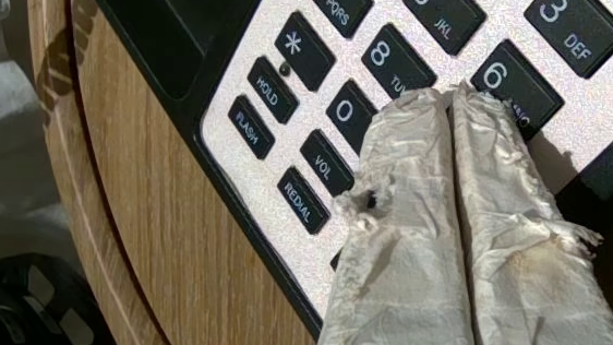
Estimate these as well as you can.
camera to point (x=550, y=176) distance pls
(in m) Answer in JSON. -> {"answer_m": 0.112}
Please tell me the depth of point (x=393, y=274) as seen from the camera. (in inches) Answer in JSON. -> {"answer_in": 3.4}
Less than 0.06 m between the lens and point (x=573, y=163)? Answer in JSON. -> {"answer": false}
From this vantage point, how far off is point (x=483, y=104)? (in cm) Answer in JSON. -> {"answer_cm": 11.4}
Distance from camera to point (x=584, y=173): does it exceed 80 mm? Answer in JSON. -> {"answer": true}
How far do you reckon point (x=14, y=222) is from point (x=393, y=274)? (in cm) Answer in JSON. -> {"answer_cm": 51.1}
